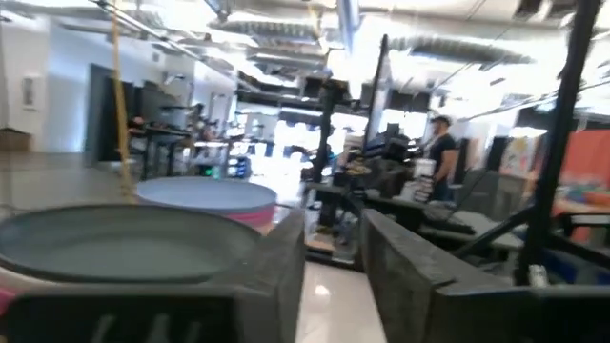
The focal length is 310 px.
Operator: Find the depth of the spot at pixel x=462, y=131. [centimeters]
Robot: 524.9 centimeters
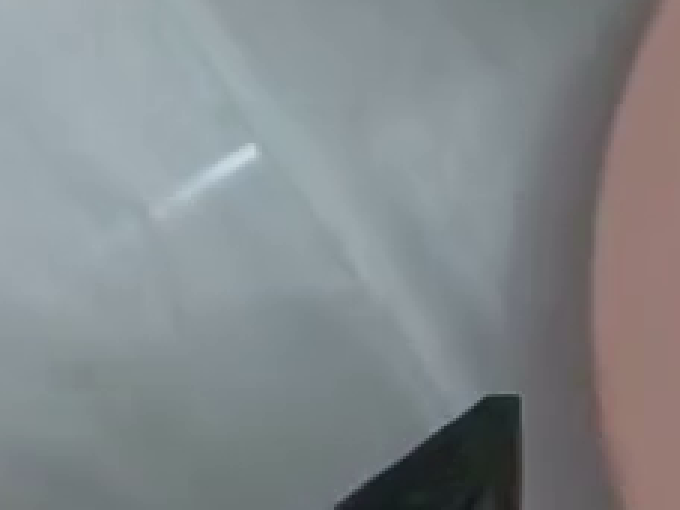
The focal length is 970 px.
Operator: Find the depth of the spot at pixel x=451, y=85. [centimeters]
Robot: 16.8 centimeters
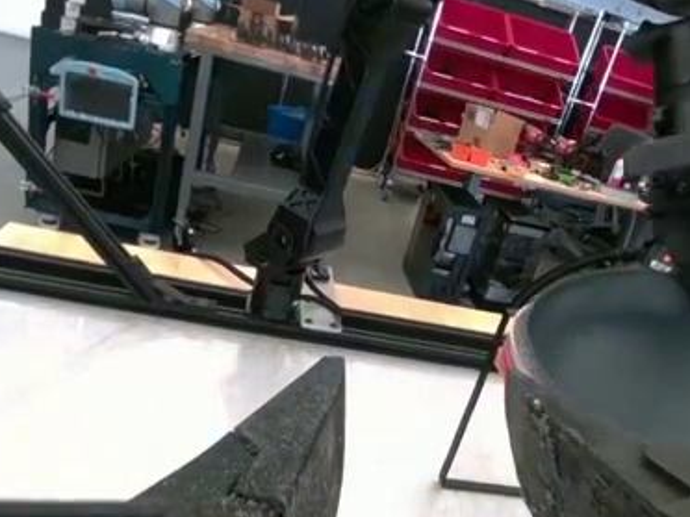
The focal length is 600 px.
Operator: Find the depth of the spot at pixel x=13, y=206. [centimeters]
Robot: 255.3 centimeters
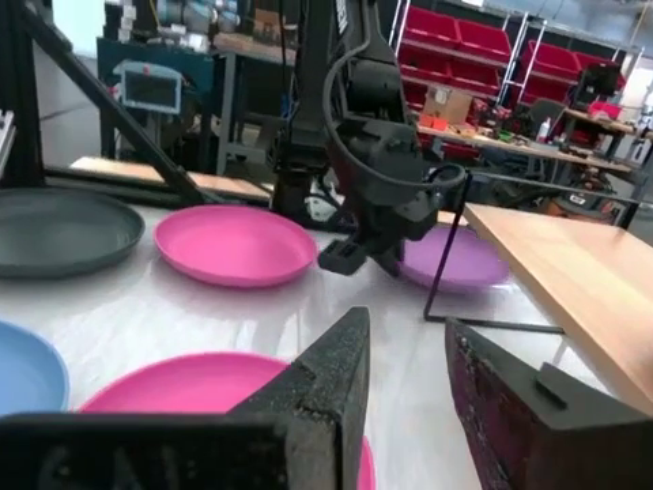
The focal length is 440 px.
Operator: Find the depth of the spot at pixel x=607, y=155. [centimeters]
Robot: 311.6 centimeters
